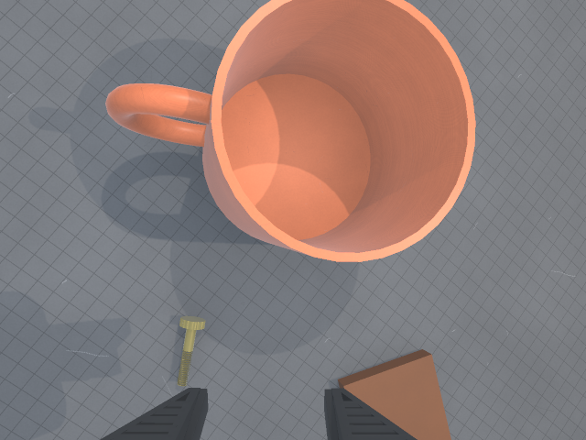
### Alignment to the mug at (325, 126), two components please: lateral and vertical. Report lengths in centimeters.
2.5 to the right, 7.1 up

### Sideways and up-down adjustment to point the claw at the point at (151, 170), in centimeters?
6.1 to the left, 5.1 up

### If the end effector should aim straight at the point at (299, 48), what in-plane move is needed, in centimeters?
1.1 to the right, 10.6 up

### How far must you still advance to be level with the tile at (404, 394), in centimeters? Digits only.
9.7

